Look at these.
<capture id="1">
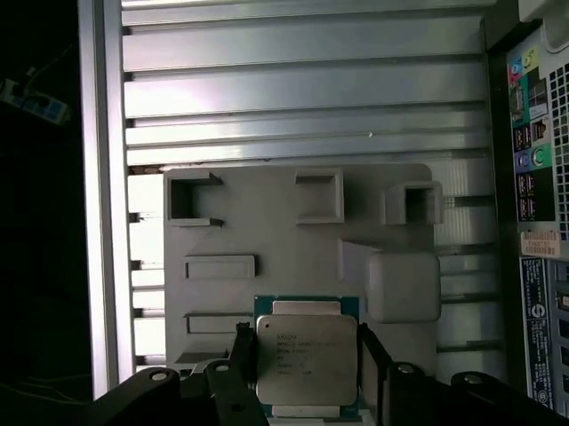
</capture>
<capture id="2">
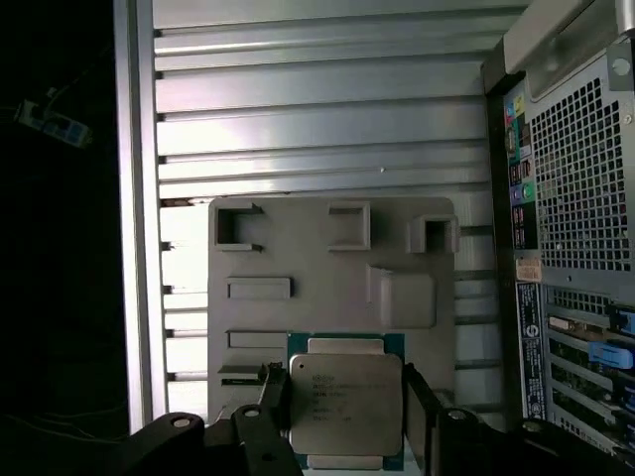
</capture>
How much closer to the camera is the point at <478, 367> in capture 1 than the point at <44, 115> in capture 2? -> 0.901 meters
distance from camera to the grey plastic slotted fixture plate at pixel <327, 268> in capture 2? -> 0.345 meters
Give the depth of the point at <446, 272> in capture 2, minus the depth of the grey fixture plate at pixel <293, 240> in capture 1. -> 0.063 meters
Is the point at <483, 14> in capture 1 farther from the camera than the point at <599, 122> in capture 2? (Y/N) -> Y
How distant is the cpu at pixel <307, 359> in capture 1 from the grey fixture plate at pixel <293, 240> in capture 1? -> 0.141 meters
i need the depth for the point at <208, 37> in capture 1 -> 0.293 meters
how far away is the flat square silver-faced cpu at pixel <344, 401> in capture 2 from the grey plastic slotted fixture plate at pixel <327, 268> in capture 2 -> 0.201 meters
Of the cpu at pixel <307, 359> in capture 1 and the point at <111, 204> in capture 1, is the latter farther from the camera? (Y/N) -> Y
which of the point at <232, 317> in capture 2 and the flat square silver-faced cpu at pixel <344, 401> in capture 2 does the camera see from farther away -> the point at <232, 317> in capture 2
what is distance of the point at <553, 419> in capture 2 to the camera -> 0.317 meters
